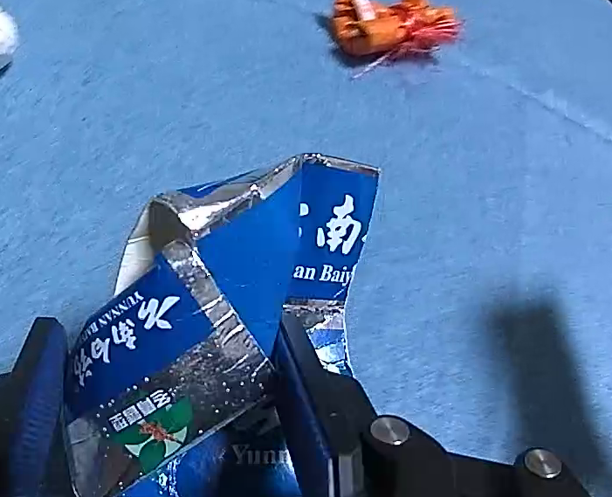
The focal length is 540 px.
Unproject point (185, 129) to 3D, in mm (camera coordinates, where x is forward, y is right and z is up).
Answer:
(225, -52, 52)

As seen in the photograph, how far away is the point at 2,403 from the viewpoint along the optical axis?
8.0cm

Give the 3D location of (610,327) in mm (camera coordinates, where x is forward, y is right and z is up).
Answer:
(228, 151, -40)

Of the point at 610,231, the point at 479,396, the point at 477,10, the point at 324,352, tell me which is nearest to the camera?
the point at 324,352

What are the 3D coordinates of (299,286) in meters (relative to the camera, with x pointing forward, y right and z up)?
(0.128, -0.002, -0.009)

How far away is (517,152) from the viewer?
276 millimetres

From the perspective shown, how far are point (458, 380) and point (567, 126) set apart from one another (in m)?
0.197

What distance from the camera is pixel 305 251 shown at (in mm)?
127

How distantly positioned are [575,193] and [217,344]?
0.798 ft

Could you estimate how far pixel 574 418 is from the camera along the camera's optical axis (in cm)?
19.8

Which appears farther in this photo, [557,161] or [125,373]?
[557,161]

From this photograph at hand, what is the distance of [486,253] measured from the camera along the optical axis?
23.1 cm

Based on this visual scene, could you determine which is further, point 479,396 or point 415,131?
point 415,131

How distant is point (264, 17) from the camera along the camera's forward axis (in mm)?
288

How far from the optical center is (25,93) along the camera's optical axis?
0.214m

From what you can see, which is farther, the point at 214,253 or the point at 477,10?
the point at 477,10

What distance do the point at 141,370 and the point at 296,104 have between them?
0.179m

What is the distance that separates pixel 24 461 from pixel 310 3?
303mm

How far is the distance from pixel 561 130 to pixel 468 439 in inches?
8.11

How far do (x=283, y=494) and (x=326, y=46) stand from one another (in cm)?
23.7

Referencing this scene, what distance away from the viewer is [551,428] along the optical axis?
0.193m

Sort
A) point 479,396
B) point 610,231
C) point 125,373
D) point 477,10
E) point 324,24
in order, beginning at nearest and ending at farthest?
point 125,373 → point 479,396 → point 610,231 → point 324,24 → point 477,10

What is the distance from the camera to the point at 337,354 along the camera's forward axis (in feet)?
0.449
